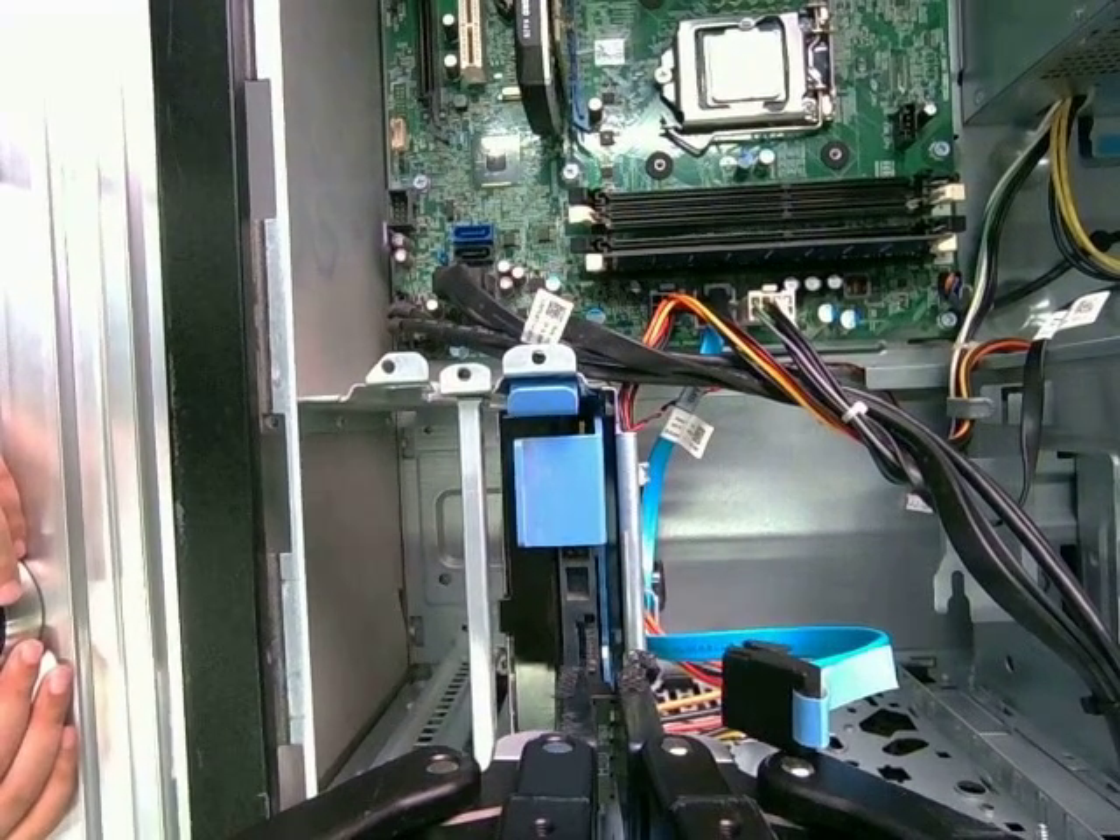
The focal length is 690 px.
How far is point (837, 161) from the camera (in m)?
0.29
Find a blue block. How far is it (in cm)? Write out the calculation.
Position in the image: (557, 471)
Edges: (557, 437), (563, 547)
Size in the image = sqrt((563 - 557)^2 + (547 - 437)^2) = 110 px
Real size: about 2.6 cm
Distance = focal length * real size / size in the image = 690 * 2.6 / 110 = 16.3 cm
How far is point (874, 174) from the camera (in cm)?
29.4
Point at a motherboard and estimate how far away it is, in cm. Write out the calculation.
Position in the image: (613, 156)
Edges: (389, 170), (956, 170)
Size in the image = 956 - 389 = 567 px
Real size: about 24.3 cm
Distance = focal length * real size / size in the image = 690 * 24.3 / 567 = 29.6 cm
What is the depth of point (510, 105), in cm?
30.3
